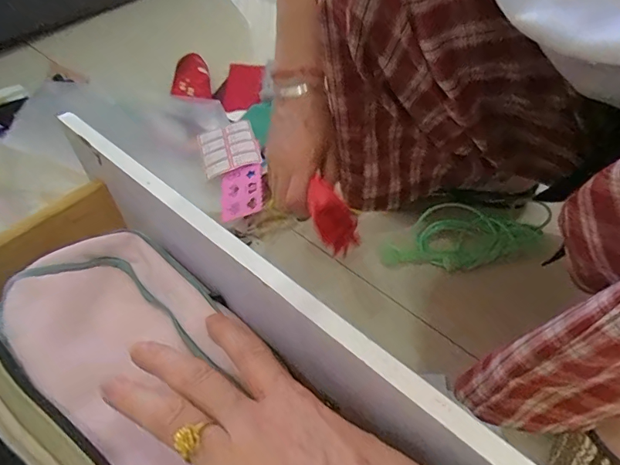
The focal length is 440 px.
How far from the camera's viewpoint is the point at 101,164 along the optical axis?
1.040ft

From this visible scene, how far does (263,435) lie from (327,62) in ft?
1.004

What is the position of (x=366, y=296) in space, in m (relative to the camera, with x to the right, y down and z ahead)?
(0.070, 0.079, 0.541)

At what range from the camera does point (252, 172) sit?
626 millimetres

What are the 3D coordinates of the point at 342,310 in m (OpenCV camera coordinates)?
(0.040, 0.096, 0.539)

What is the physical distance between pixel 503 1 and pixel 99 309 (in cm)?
29.1

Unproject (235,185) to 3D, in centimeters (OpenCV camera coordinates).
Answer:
(-10.6, -6.6, 61.3)

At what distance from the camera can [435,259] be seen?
21.92 inches

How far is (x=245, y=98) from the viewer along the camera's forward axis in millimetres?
948

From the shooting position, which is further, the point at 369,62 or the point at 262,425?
the point at 369,62

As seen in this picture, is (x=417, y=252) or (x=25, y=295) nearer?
(x=25, y=295)

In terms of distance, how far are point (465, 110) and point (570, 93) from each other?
9.6 cm

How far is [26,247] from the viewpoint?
12.58 inches

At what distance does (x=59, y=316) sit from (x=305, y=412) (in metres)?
0.177

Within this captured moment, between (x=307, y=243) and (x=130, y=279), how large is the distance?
321 mm

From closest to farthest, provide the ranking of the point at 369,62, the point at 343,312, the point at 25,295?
the point at 25,295
the point at 369,62
the point at 343,312

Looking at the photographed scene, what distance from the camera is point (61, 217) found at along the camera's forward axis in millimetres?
332

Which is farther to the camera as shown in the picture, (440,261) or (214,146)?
(214,146)

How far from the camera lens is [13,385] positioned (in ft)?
0.782

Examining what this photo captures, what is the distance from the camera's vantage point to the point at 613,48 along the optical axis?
16.6cm

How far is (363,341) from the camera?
209 mm

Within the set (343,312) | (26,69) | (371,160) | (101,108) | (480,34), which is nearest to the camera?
(480,34)

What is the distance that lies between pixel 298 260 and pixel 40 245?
0.323 meters
